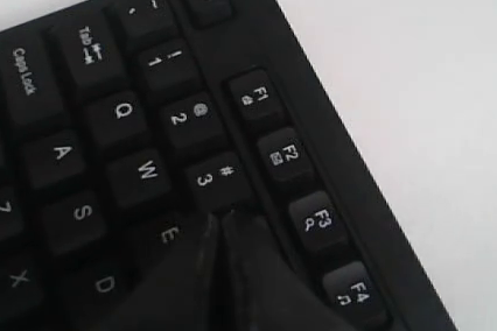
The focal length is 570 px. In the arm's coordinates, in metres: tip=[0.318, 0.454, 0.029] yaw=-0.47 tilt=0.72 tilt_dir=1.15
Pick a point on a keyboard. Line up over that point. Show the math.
Keyboard: at (27, 167)
Spot straight below the gripper: (219, 301)
Offset right in the picture ≈ -0.053 m
Offset up in the picture ≈ 0.034 m
Picture right, in the arm's axes = (cos(yaw), sin(yaw)) = (cos(-0.47), sin(-0.47)) = (0.892, -0.453)
Picture up, in the arm's axes = (-sin(yaw), cos(yaw)) = (0.453, 0.892)
Move = offset right × picture right + offset up × picture up = -0.053 × (0.892, -0.453) + 0.034 × (0.453, 0.892) = (-0.032, 0.054) m
Goal = tip + move = (0.318, 0.454) + (-0.032, 0.054) = (0.286, 0.508) m
Distance to move = √((-0.032)² + 0.054²) = 0.063 m
Lined up before the move (within 0.02 m)? 0.063 ≥ 0.02, so no
